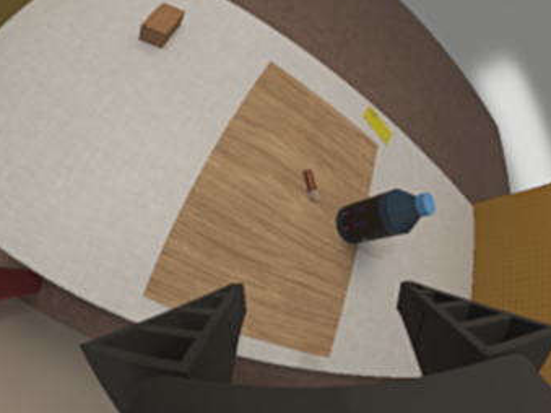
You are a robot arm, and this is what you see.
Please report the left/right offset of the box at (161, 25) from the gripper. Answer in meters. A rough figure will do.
Should be 0.21m left.

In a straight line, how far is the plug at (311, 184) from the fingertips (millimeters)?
Roughly 297mm.

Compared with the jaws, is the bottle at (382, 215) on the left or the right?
I'd say right.

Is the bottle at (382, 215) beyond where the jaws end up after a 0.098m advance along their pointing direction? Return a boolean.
true

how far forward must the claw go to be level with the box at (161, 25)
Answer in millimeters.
I'd say 247mm.

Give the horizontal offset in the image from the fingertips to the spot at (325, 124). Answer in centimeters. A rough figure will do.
Roughly 4cm right.

